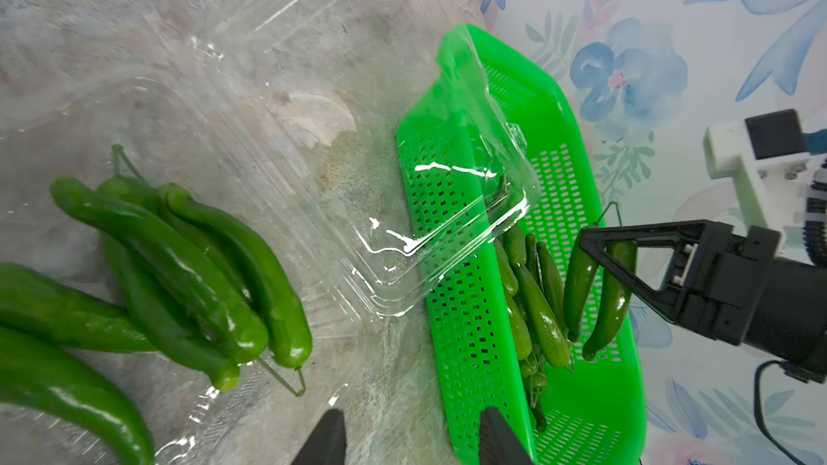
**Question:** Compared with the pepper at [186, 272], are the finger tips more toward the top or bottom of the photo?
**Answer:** Bottom

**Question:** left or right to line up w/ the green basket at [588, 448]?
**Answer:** Right

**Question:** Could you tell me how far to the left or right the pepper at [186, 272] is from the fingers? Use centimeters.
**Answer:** 9.8 cm left

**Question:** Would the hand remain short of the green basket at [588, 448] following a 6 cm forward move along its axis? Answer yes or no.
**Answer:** Yes

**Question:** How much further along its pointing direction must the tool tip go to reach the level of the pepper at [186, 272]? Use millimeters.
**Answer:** 65 mm

